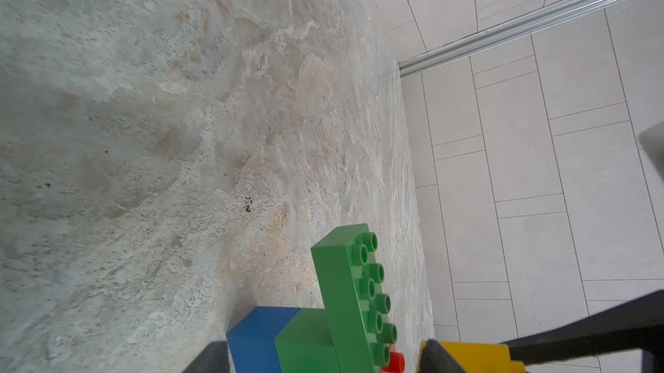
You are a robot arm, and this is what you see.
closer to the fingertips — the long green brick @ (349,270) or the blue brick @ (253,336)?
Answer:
long green brick
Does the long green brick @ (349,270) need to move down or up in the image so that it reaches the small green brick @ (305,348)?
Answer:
down
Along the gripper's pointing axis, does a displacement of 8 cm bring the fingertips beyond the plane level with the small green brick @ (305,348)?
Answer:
Yes
